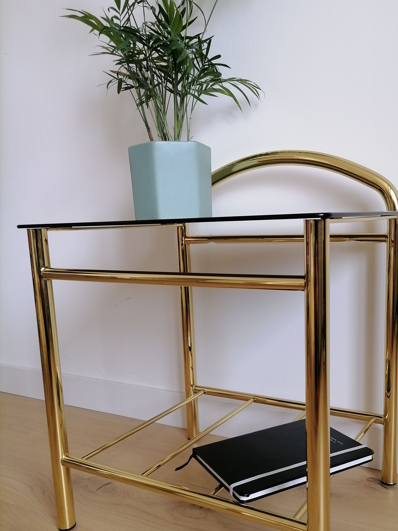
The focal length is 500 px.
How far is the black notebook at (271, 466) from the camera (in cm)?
71.0
